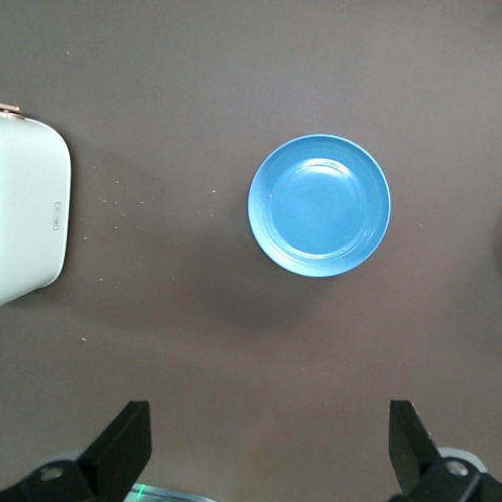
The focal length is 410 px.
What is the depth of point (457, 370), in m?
0.655
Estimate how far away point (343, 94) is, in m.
0.556
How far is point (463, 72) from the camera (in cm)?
55.6
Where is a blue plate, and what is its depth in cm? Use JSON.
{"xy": [318, 201], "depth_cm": 58.0}
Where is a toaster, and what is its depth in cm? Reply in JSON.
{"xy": [14, 157], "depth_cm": 43.4}
